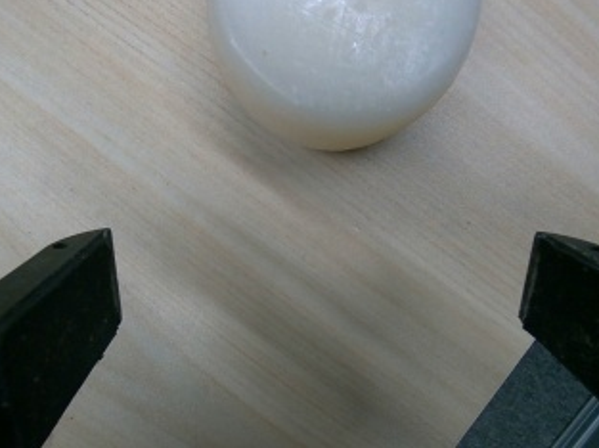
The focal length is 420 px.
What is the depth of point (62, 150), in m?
0.130
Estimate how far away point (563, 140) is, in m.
0.130
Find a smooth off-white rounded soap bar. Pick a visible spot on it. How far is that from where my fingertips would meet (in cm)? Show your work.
Where the fingertips would meet: pixel (315, 250), depth: about 11.2 cm
Smooth off-white rounded soap bar: pixel (341, 58), depth: about 9.2 cm
Ahead = object depth - fingertip depth = 9.2 - 11.2 = -2.0 cm
Right of the fingertips: about 0.4 cm
Down from the fingertips: about -4.4 cm
Distance = sqrt(ahead^2 + right^2 + down^2) = sqrt((-2.0)^2 + 0.4^2 + (-4.4)^2) = 4.8 cm
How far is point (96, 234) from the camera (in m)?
0.084
